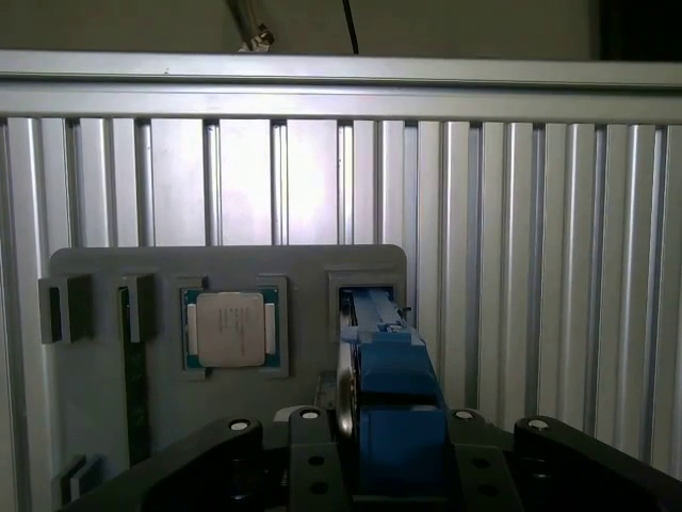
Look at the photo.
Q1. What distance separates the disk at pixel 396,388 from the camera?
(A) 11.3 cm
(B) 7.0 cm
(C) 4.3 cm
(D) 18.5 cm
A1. (A) 11.3 cm

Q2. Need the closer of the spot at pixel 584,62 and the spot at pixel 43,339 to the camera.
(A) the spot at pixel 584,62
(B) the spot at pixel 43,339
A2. (B) the spot at pixel 43,339

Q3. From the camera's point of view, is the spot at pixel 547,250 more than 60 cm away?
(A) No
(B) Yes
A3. (A) No

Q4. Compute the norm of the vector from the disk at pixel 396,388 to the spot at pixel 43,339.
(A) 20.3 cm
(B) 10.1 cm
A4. (A) 20.3 cm

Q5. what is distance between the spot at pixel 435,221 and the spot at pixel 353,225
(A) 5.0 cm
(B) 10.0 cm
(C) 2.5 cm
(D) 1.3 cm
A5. (A) 5.0 cm

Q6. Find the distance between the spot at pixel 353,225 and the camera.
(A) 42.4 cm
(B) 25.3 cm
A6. (B) 25.3 cm

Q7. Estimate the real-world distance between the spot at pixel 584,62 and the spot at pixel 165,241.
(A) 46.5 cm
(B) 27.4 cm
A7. (B) 27.4 cm

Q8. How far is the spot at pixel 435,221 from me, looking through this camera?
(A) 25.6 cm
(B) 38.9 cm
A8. (A) 25.6 cm

